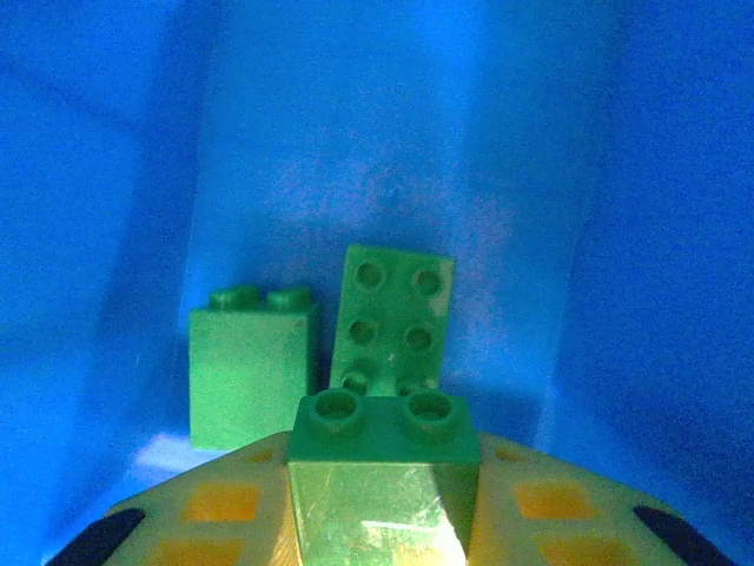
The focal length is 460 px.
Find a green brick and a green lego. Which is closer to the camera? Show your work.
Green brick: pixel (391, 330), depth ≈ 13.3 cm
Green lego: pixel (383, 468), depth ≈ 7.3 cm
Depths: 7.3 < 13.3
Closer: green lego
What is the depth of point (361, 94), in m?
0.147
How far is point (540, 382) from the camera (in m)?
0.152
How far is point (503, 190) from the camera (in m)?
0.148
